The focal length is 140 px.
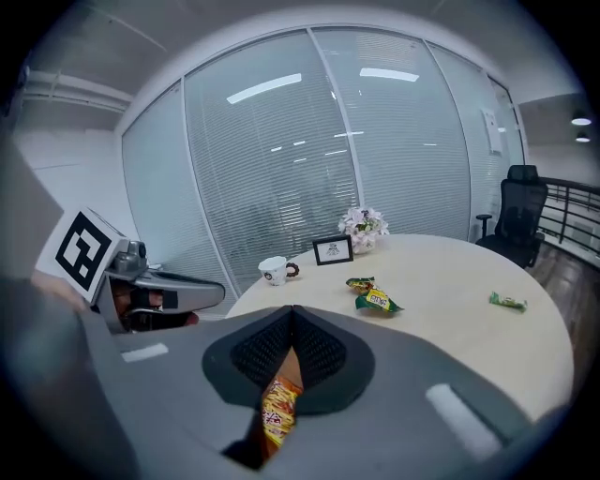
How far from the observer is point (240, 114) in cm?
72.2

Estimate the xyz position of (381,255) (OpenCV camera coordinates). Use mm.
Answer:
(335, 72, 526)

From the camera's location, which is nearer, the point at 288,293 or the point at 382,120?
the point at 288,293

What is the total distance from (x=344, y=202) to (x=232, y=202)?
750 mm

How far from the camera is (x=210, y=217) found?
0.955 meters

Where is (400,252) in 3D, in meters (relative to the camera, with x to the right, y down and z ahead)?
(0.414, 0.061, 0.501)

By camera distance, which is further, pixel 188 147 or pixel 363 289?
pixel 188 147

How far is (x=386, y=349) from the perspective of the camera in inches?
1.78

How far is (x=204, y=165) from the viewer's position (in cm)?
83.9

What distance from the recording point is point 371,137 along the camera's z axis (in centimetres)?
69.9

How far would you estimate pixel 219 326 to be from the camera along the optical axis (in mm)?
63

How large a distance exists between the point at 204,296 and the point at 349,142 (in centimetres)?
96.1

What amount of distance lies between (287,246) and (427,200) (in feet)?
3.434

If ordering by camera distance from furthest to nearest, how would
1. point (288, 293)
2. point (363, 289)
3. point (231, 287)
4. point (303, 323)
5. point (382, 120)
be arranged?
point (231, 287) > point (382, 120) > point (288, 293) > point (363, 289) > point (303, 323)

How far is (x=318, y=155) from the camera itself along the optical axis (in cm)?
78.0

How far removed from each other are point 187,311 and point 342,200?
889mm

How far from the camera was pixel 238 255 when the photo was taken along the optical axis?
1.029 m
